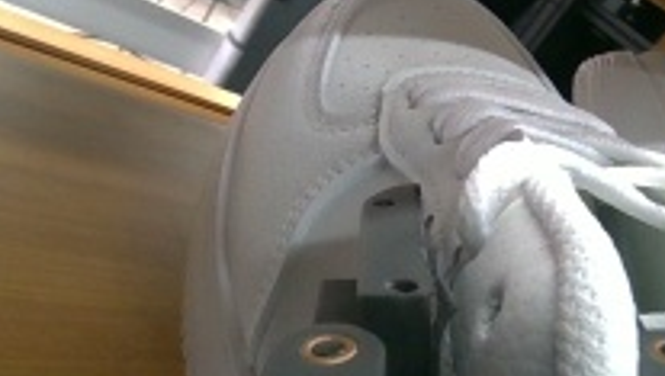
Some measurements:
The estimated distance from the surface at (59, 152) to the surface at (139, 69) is 0.065 meters.
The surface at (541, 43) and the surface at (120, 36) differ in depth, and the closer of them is the surface at (541, 43).
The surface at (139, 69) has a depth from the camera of 0.332 meters.
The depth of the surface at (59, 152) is 0.284 meters.
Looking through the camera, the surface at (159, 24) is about 1.904 meters away.
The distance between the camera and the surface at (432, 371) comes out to 0.082 meters.
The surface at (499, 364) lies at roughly 0.081 meters from the camera.
